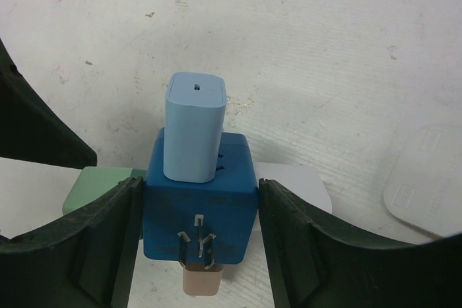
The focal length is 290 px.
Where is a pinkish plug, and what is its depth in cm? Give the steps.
Position in the image: (200, 284)
Opposite edges: (183, 279), (220, 281)
Apparent size = sqrt((220 - 183)^2 + (281 - 279)^2) = 37 px
True size: about 2.4 cm
Distance = focal length * true size / apparent size = 290 * 2.4 / 37 = 18.8 cm
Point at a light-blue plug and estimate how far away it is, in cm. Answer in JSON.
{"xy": [195, 126], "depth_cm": 12.6}
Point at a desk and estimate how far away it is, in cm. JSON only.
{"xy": [338, 70], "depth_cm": 22.3}
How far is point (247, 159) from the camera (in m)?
0.162
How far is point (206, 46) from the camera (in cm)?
27.6
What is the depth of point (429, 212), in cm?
16.3
